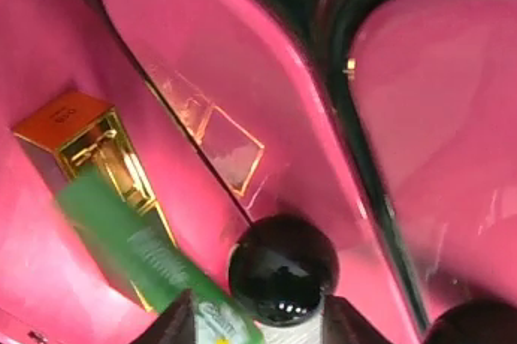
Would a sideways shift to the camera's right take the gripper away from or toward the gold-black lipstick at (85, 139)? Away from.
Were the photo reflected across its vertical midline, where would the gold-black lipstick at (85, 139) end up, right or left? Right.
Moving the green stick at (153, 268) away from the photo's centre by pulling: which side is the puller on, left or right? Left.
